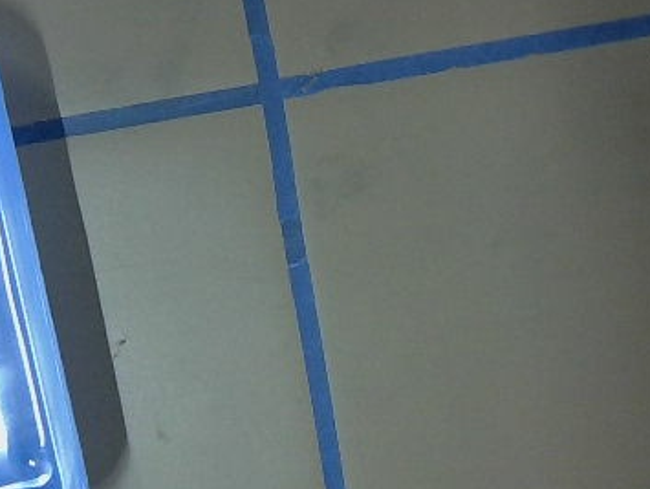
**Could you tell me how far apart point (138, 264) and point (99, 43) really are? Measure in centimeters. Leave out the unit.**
11

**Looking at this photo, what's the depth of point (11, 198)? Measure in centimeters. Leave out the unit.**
38

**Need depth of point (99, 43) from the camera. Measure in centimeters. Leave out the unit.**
40

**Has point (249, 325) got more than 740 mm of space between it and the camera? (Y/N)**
N.

